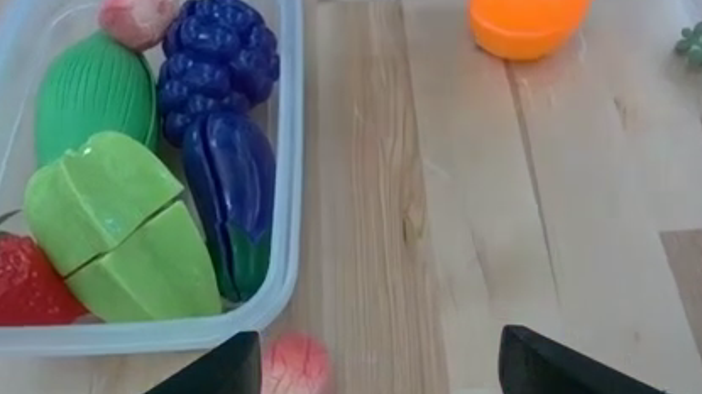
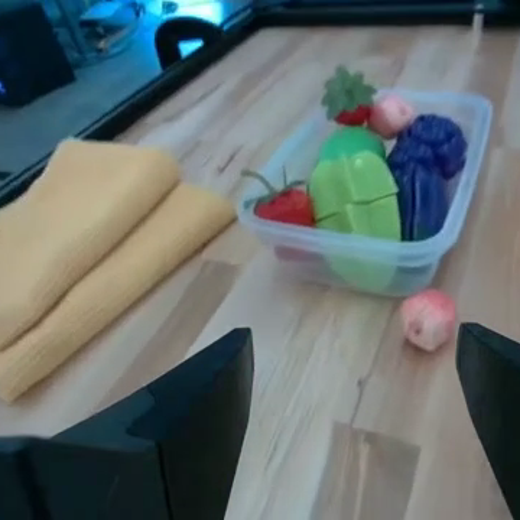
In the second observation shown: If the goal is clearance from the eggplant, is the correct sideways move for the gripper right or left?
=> left
